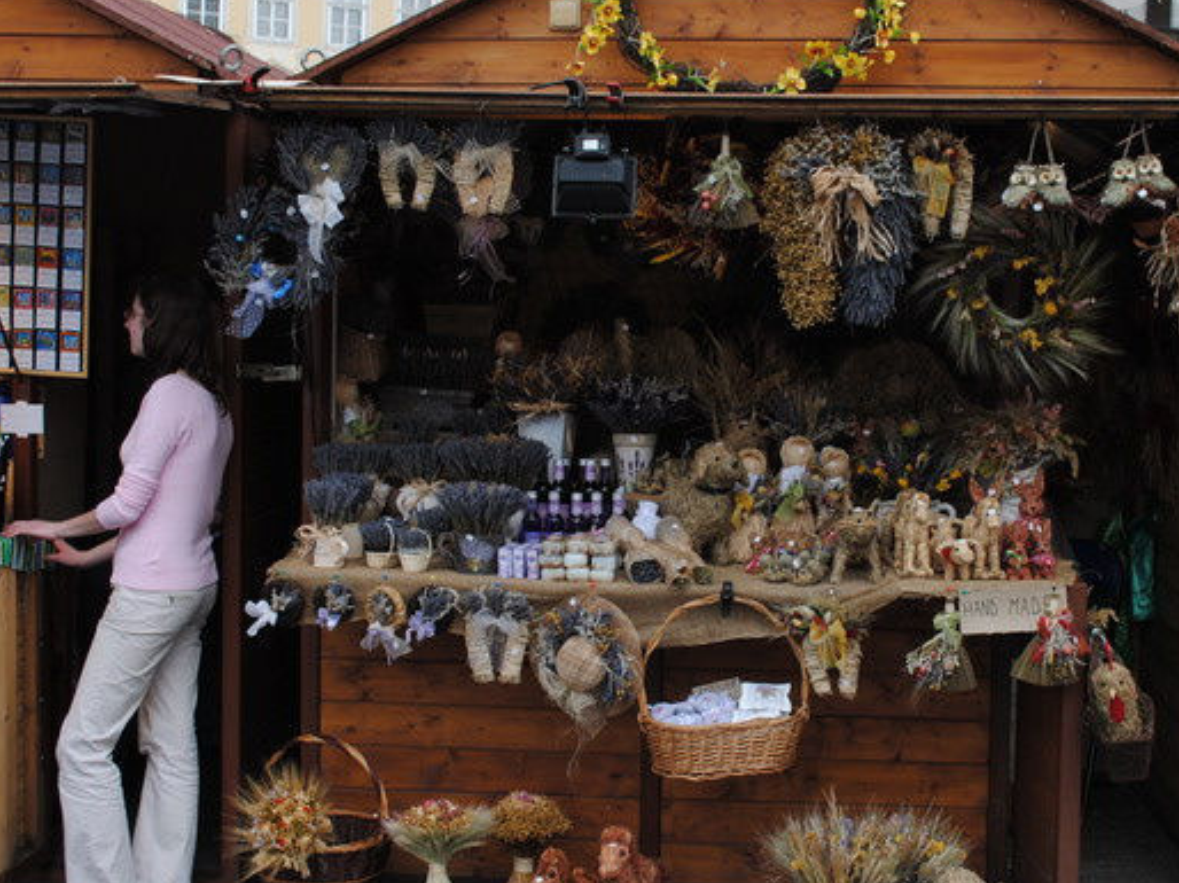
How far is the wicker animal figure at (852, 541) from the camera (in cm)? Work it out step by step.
Endpoints: (871, 510), (871, 579)
True size ≈ 23.9 cm
Size in pixels = 579 - 510 = 69 px
Focal length ≈ 1500 px
Depth = focal length × true size / size in pixels = 1500 × 23.9 / 69 = 519.6 cm
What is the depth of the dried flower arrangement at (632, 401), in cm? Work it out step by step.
Endpoints: (586, 405), (690, 404)
True size ≈ 40.3 cm
Size in pixels = √((690 - 586)² + (405 - 404)²) = 104 px
Depth = focal length × true size / size in pixels = 1500 × 40.3 / 104 = 581.2 cm
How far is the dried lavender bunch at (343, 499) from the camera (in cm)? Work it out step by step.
Endpoints: (303, 495), (372, 495)
True size ≈ 24.5 cm
Size in pixels = 372 - 303 = 69 px
Depth = focal length × true size / size in pixels = 1500 × 24.5 / 69 = 532.6 cm
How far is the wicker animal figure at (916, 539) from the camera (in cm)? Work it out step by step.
Endpoints: (915, 490), (912, 576)
True size ≈ 29.1 cm
Size in pixels = √((915 - 912)² + (576 - 490)²) = 86 px
Depth = focal length × true size / size in pixels = 1500 × 29.1 / 86 = 507.6 cm
